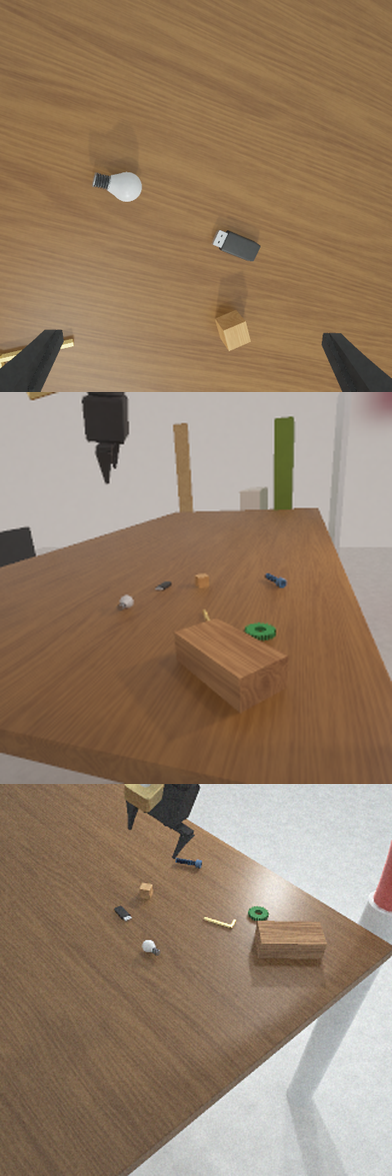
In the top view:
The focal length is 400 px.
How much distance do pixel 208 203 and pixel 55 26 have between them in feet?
0.595

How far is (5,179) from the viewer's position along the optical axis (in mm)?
295

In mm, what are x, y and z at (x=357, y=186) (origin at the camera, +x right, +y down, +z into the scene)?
(157, -10, 391)

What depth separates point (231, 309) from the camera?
376 millimetres

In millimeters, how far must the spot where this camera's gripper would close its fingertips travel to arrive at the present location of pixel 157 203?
224

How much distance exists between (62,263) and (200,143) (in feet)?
0.491

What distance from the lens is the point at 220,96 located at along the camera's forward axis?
0.332 meters

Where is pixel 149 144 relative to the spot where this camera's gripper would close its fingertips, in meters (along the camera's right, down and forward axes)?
(-0.037, -0.082, 0.207)

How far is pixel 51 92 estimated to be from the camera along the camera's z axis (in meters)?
0.292

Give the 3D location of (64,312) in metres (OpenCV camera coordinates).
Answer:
(-0.109, 0.096, 0.328)

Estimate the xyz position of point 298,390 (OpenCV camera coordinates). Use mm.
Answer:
(108, 205, 421)

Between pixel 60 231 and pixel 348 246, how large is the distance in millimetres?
275

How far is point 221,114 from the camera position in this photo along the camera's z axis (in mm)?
335

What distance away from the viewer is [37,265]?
314 mm

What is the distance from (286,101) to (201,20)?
0.101m

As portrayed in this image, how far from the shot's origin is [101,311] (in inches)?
13.31

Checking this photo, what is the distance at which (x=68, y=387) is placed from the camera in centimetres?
34.3

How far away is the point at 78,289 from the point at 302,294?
215 millimetres

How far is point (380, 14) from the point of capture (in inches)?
14.21

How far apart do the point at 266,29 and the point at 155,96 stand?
11.0 cm
